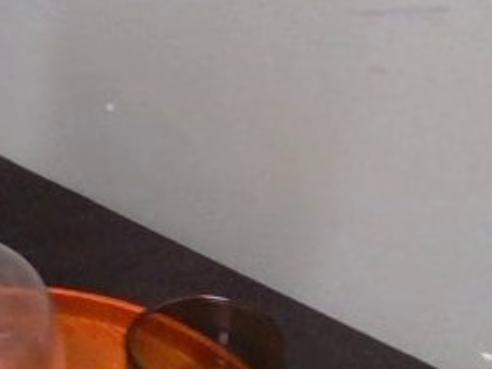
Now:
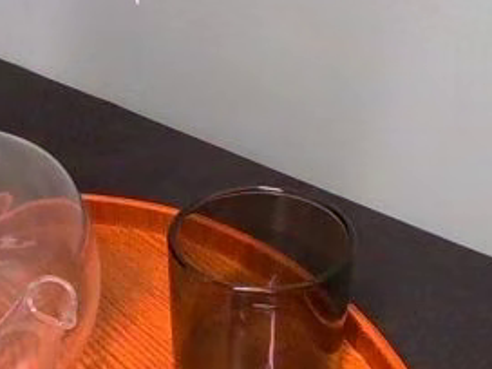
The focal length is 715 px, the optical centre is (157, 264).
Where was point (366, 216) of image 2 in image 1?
[307, 315]
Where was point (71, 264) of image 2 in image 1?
[38, 363]
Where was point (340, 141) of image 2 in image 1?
[287, 246]
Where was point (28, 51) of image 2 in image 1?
[7, 142]
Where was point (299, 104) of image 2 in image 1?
[251, 210]
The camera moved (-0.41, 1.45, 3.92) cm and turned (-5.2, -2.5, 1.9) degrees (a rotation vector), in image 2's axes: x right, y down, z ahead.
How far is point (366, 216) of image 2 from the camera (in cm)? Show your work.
Same point in image 1: (307, 315)
Lens distortion: small
With the camera's turn undone = (307, 315) rotated by (5.2, 2.5, -1.9) degrees = (340, 245)
Disparity in y = 245 − 216 = 29 px
Pixels from centre = 245 − 264 = -19 px
Depth = (focal length × move down − pixels from centre × move ahead) / disparity = (715 × 1.45 − (-19) × 3.92) / 29 = (1036.75 − (-74.48)) / 29 = 1111.23 / 29 = 38.3 cm
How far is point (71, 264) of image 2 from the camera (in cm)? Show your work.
Same point in image 1: (38, 363)
Lens distortion: small
With the camera's turn undone = (38, 363) rotated by (5.2, 2.5, -1.9) degrees = (73, 300)
Disparity in y = 300 − 264 = 36 px
Pixels from centre = 300 − 264 = 36 px
Depth = (focal length × move down − pixels from centre × move ahead) / disparity = (715 × 1.45 − 36 × 3.92) / 36 = (1036.75 − 141.12) / 36 = 895.63 / 36 = 24.9 cm
